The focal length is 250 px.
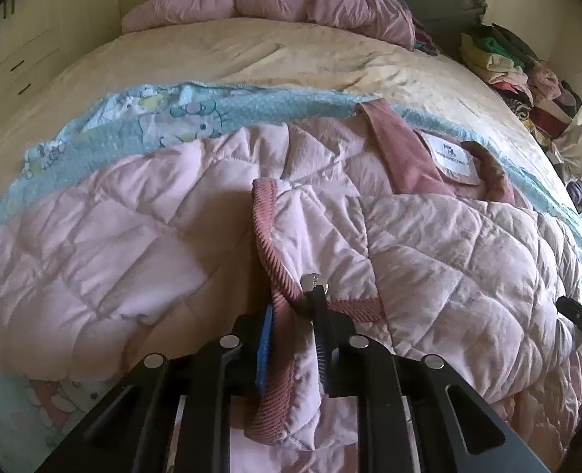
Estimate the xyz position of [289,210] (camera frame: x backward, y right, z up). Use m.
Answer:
(-0.141, -0.001, 0.015)

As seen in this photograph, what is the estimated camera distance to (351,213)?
0.151 meters

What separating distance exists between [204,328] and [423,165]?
21.9cm

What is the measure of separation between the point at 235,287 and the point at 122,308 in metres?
0.065

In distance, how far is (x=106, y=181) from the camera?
0.493ft

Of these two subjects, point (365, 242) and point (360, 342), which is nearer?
point (360, 342)

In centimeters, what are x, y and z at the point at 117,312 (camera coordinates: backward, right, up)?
(-10.2, -9.1, -4.0)

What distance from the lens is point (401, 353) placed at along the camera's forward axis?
101 mm

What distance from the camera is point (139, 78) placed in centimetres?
35.8

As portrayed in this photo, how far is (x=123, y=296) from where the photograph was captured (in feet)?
0.354

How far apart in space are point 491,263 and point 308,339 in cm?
13.6

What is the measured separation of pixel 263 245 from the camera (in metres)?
0.116

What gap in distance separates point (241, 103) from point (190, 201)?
157 mm

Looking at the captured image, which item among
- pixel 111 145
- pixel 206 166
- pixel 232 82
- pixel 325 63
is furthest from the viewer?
pixel 325 63

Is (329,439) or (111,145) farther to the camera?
(111,145)

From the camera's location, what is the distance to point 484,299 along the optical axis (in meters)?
0.112

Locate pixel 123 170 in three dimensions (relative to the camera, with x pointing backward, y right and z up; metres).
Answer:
(-0.156, -0.130, 0.051)

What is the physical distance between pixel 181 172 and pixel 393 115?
21.0 centimetres

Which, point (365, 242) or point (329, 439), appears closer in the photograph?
point (329, 439)

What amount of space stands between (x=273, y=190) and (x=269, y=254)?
1.82 inches

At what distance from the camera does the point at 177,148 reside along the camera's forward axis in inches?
6.77

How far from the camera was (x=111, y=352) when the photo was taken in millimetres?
94

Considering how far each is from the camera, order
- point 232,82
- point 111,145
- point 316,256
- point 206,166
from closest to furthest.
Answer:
point 316,256, point 206,166, point 111,145, point 232,82
